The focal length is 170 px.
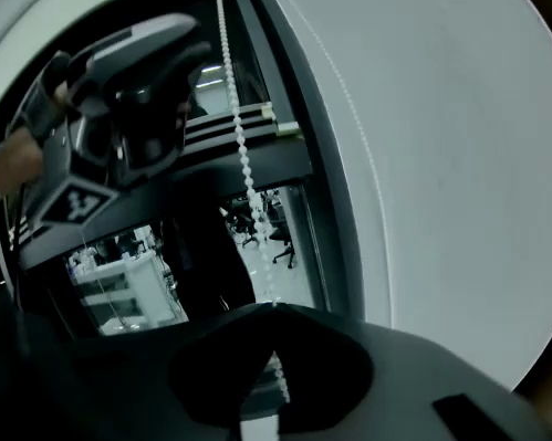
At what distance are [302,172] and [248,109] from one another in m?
0.136

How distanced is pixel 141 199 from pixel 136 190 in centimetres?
1.7

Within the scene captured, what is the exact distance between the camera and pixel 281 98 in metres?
0.238

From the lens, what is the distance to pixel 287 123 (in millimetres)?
243

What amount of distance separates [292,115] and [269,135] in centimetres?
5.1

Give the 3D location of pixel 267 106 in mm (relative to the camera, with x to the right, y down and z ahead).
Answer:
(-14, -183, 239)

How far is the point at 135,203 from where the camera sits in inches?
8.89

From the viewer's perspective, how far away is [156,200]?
0.233 metres

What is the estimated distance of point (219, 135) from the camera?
0.773 feet

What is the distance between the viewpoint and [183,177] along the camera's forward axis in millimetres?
236

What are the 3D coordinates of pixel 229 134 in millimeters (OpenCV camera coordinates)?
(-72, -134, 238)

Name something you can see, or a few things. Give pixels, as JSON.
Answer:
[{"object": "bead chain", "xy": [242, 154]}]

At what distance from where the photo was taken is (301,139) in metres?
0.260

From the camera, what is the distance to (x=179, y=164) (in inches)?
9.12

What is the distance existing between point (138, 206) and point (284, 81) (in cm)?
31.9
